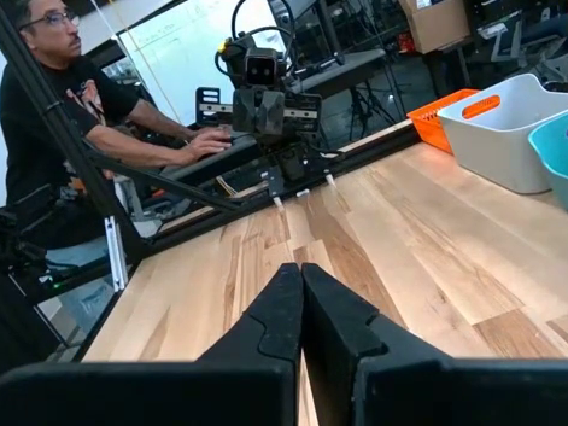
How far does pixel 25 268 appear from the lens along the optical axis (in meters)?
0.783

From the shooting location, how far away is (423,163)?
63.9cm

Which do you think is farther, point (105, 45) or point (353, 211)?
point (105, 45)

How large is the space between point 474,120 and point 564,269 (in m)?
0.317

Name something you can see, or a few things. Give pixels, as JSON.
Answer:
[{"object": "dark shirt", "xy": [28, 130]}]

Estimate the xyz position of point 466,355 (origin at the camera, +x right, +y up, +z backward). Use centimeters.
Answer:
(13.3, -10.4, -29.0)

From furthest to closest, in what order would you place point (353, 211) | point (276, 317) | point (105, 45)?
point (105, 45)
point (353, 211)
point (276, 317)

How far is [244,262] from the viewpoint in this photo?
0.584 m

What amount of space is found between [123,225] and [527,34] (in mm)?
3499

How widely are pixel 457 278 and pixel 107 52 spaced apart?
12.444ft

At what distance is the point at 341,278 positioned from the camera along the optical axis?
0.444m

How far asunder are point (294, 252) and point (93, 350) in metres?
0.309

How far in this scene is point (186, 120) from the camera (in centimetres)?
317.3

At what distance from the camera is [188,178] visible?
116.2cm

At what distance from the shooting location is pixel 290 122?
0.593 metres

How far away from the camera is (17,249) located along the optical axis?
76.8 centimetres

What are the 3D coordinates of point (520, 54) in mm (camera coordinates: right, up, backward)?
(1883, 1262, -3165)

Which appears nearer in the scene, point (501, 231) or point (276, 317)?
point (276, 317)
